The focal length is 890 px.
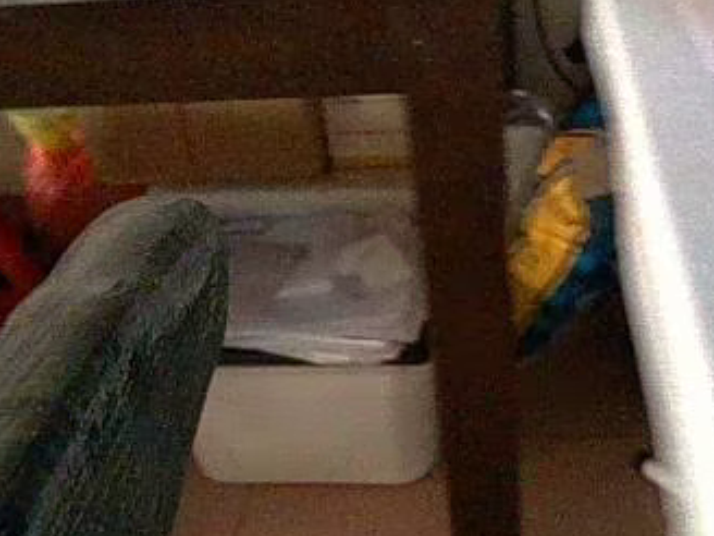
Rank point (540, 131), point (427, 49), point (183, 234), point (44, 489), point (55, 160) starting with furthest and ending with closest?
point (55, 160) → point (540, 131) → point (427, 49) → point (183, 234) → point (44, 489)

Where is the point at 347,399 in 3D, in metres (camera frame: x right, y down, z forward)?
(-0.007, 0.135, 0.918)

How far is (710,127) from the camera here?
250 mm

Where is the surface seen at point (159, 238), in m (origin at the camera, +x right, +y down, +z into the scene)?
(-0.019, -0.003, 0.086)

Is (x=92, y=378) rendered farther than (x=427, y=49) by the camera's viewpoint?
No

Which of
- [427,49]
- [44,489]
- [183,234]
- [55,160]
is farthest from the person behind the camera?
[55,160]

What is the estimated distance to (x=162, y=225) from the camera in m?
0.088

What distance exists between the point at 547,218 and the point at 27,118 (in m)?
0.680

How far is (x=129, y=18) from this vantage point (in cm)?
48.5

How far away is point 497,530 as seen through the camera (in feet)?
2.444

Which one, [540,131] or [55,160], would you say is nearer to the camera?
[540,131]

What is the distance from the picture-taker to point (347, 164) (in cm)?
106.5

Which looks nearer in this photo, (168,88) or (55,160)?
(168,88)

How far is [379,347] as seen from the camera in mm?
867

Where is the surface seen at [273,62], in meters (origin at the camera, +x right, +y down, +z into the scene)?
(-0.047, -0.118, 0.498)

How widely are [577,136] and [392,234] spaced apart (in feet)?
0.843

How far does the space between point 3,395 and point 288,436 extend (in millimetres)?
924

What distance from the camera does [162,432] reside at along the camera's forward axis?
3.24 inches

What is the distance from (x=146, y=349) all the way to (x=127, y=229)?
1.5 centimetres

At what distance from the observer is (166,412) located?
0.273 feet

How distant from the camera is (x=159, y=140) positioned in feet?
3.439

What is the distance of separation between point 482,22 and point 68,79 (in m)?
0.244

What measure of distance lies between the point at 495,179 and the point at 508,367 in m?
0.165
